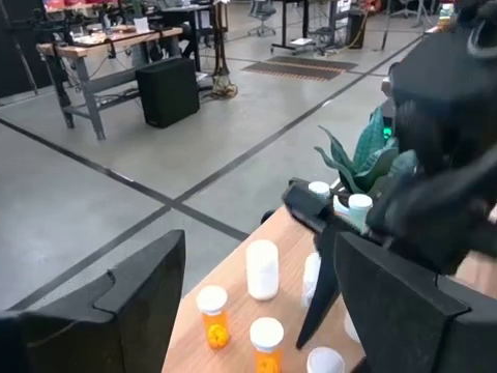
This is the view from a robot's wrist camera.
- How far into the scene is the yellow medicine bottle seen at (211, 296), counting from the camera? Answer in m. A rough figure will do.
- 0.30 m
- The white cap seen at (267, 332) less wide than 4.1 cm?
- yes
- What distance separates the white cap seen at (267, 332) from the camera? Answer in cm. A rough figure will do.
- 26 cm
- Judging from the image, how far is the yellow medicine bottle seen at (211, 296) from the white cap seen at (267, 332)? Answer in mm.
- 59 mm
